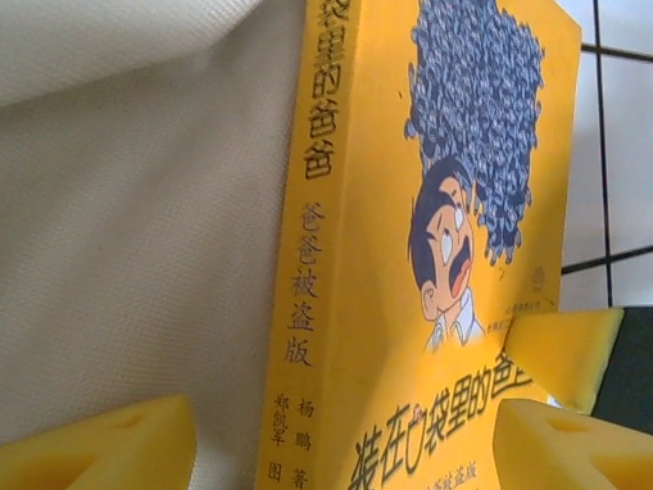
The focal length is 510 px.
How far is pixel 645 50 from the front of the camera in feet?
0.843

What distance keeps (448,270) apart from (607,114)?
15.7 cm

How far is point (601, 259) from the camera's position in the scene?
23.9cm

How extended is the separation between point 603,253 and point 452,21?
155mm

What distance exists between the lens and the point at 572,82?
0.200 metres

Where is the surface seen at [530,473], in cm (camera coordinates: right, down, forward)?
(3.2, 3.6, 7.9)

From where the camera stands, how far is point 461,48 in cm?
14.4

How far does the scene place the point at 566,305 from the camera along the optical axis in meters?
0.225

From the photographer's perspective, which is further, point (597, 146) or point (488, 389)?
point (597, 146)

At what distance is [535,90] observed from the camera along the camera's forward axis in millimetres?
175

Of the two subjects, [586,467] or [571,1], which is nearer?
[586,467]

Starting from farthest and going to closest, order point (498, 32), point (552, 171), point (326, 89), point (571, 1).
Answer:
point (571, 1), point (552, 171), point (498, 32), point (326, 89)

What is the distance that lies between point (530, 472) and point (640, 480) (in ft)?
0.049

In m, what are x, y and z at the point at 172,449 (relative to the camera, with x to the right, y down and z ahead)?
(-0.026, 0.034, 0.085)

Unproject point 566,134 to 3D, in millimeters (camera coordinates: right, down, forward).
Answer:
(95, -44, 196)

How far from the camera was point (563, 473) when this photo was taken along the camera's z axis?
0.067 m

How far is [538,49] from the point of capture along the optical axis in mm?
174

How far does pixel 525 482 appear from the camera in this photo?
0.264ft

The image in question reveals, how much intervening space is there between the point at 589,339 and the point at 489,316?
0.029 metres

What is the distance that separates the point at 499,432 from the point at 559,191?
0.423 ft

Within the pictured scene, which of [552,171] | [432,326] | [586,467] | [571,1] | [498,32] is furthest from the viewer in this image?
[571,1]

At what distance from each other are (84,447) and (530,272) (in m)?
0.151

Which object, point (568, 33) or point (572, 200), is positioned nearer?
point (568, 33)
